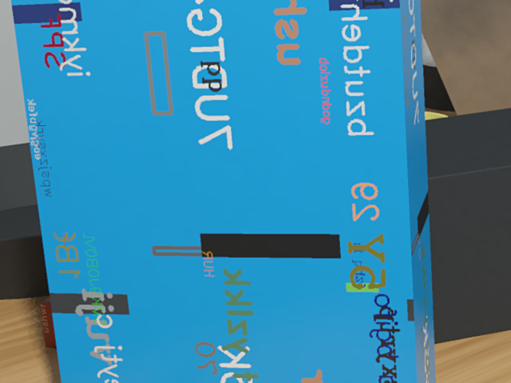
Operator: What depth does the camera see the spot at <207, 218> at?
Robot: 515 mm
Operator: distance from camera to the spot at <220, 307>?
Robot: 526 mm
Operator: Estimate the distance from the camera to the spot at <164, 181>.
Robot: 515 mm
Operator: How much distance separates the camera from the spot at <282, 104>?
Robot: 493 mm
Operator: how far away is the spot at <350, 205> from the camera in this shot
Robot: 499 mm
Operator: how far is the spot at <207, 218> from the spot at <282, 104> in real life
Robot: 58 mm
Operator: What's the depth to the spot at <243, 210>?
Robot: 510 mm
Operator: what depth is the spot at <227, 275> at
Robot: 521 mm
